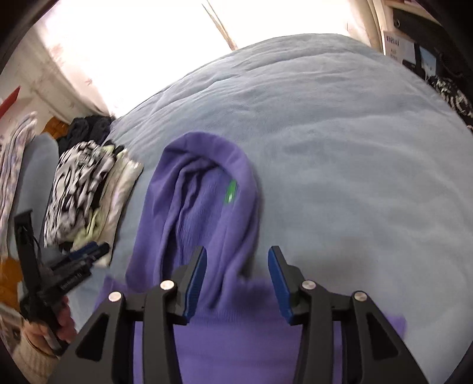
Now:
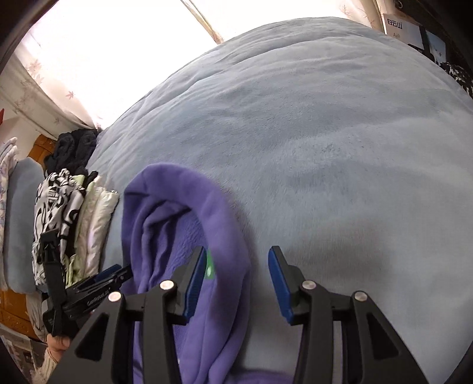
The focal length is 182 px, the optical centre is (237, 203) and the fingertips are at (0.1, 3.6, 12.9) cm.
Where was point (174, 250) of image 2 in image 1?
[202, 192]
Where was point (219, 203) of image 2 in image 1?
[241, 155]
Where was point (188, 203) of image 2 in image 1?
[216, 160]
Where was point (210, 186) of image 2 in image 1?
[234, 145]
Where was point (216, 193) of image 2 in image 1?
[239, 149]
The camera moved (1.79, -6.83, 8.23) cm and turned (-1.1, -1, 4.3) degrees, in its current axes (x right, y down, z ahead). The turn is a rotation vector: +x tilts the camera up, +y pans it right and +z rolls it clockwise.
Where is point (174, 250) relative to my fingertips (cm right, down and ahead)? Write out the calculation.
Match in image 1: (202, 192)
Lens distortion: small
With the camera's turn undone = (202, 192) rotated by (1.1, 1, -4.3) degrees = (204, 191)
Shift in y = 191 − 250 = -59 px
Pixels from centre = 191 − 203 = -12 px
Depth = (focal length × move down − pixels from centre × move ahead) ÷ shift = (182 × (-6.83) − (-12) × 8.23) ÷ (-59) = (-1243.06 − (-98.76)) ÷ (-59) = -1144.3 ÷ (-59) = 19.4 cm
Right of the camera ≈ -7.1 cm
Down from the camera ≈ 5.4 cm
From the fingertips = (right, down, depth) − fingertips = (-7.1, 5.4, 19.4) − (0.1, 3.6, 12.9) = (-7.2, 1.8, 6.5) cm
Would the fingertips close on that exact spot? no
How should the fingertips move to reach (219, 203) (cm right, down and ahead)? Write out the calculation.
Match in image 1: (241, 155)
Lens distortion: small
With the camera's turn undone = (241, 155) rotated by (1.1, 1, -4.3) degrees = (240, 151)
Shift in y = 151 − 203 = -52 px
Pixels from centre = 151 − 203 = -52 px
Depth = (focal length × move down − pixels from centre × move ahead) ÷ shift = (182 × (-6.83) − (-52) × 8.23) ÷ (-52) = (-1243.06 − (-427.96)) ÷ (-52) = -815.1 ÷ (-52) = 15.7 cm
Right of the camera = (x − centre x) × depth ÷ focal length = (219 − 237) × 15.7 ÷ 182 = -1.6 cm
Down from the camera = (y − centre y) × depth ÷ focal length = (203 − 203) × 15.7 ÷ 182 = 0.0 cm
From the fingertips = (right, down, depth) − fingertips = (-1.6, 0.0, 15.7) − (0.1, 3.6, 12.9) = (-1.7, -3.6, 2.8) cm
Would the fingertips close on that exact spot? no
